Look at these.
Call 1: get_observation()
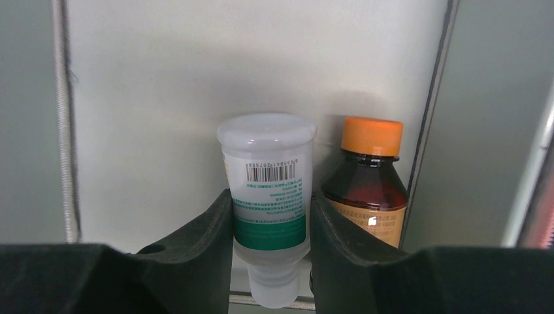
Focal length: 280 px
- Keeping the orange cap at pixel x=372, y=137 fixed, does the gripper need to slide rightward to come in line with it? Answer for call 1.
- yes
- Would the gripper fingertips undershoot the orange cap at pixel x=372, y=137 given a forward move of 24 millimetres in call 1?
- no
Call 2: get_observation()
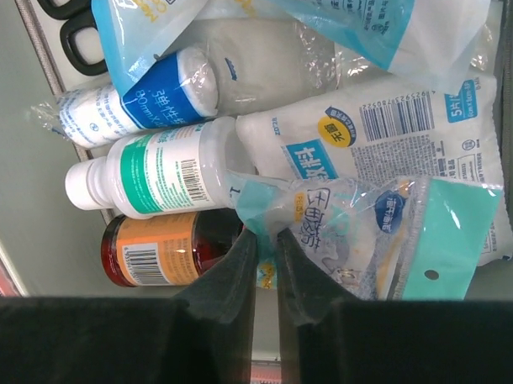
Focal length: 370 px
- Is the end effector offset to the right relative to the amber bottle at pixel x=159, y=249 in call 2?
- yes
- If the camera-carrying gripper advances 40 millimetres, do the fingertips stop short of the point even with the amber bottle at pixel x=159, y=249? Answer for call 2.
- no
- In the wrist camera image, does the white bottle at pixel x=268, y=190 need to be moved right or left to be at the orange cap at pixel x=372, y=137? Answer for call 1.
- right
